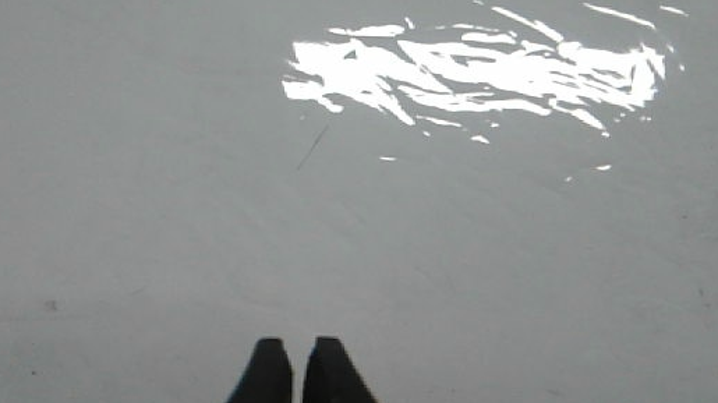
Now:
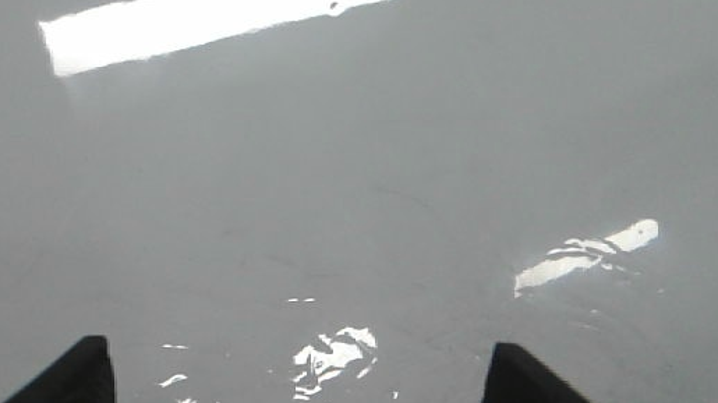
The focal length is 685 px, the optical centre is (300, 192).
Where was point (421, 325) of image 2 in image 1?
out of view
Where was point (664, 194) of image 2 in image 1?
out of view
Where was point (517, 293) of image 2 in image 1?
out of view
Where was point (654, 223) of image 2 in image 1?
out of view
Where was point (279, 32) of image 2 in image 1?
out of view
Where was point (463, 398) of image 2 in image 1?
out of view
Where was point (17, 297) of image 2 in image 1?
out of view
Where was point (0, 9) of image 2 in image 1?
out of view
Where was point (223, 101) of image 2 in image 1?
out of view
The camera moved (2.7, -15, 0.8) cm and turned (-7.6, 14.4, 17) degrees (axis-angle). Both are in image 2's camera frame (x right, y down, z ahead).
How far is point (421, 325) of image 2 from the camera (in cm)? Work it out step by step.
Same point in image 1: out of view, so can't triangulate
Depth by eye ~ 24.3 cm
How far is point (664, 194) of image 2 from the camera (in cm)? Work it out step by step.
Same point in image 1: out of view, so can't triangulate
Depth by eye ~ 27.9 cm
